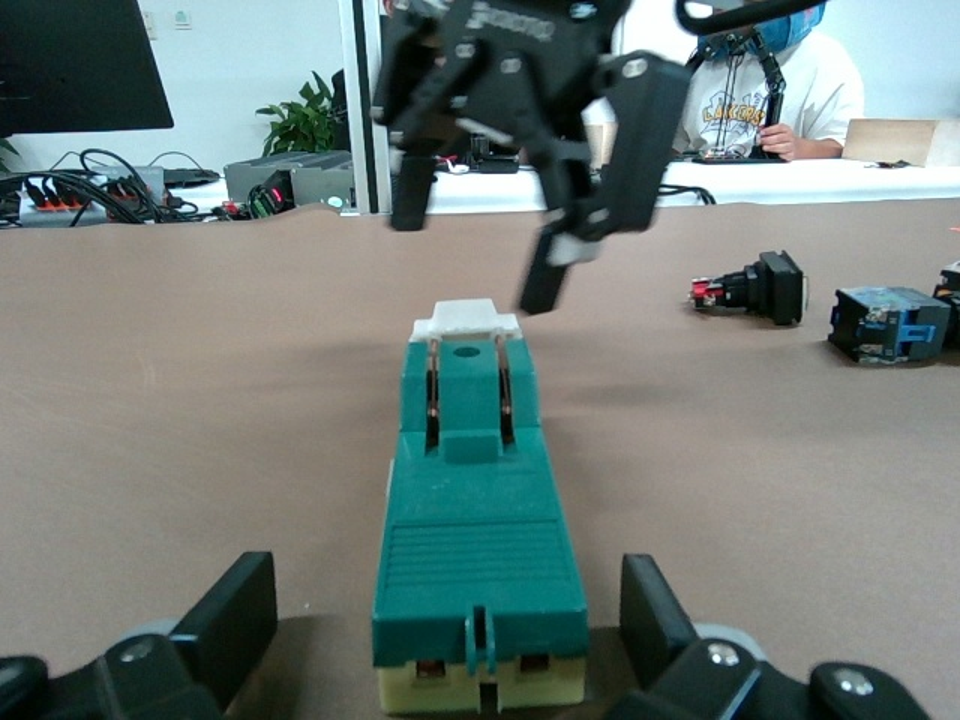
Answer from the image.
For the load switch at (477, 509), the width is 0.043 meters.
The distance from the camera to the load switch at (477, 509) is 0.143 meters.
